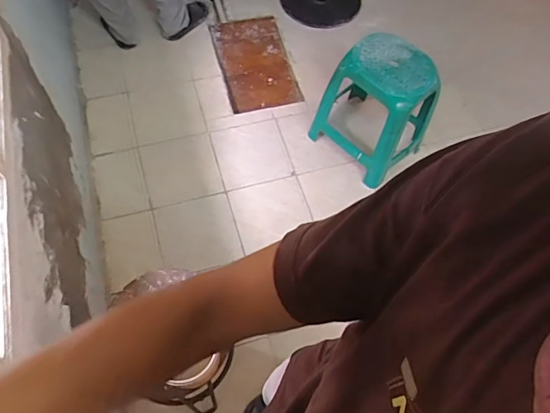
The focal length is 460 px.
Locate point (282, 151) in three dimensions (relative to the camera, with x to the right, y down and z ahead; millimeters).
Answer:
(30, -233, 1961)

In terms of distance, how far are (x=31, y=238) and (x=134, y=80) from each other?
3.696ft

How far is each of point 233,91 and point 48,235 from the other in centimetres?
116.7

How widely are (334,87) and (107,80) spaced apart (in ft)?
3.209

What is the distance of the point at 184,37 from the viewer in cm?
218.5

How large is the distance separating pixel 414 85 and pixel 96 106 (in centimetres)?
127.0

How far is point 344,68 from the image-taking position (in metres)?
1.628

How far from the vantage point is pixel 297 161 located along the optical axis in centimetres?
194.2

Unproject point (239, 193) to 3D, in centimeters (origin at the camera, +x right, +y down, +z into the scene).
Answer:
(-14.5, -5.2, 186.5)

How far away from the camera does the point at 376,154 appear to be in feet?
6.142

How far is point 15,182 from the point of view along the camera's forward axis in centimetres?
105.4

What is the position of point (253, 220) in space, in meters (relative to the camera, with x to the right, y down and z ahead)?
(-0.086, 0.054, 1.815)

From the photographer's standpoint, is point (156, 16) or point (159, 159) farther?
point (156, 16)

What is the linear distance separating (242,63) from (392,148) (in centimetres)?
84.6

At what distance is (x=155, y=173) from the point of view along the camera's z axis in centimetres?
185.9

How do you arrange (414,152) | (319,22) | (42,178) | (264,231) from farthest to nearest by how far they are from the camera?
(319,22)
(414,152)
(264,231)
(42,178)

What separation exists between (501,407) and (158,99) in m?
1.965

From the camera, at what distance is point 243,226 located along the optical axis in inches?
71.33

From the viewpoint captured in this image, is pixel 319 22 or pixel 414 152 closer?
pixel 414 152

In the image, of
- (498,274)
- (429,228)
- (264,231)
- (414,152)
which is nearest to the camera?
(498,274)

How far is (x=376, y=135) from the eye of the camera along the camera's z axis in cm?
196.8

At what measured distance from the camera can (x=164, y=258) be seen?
5.715 ft
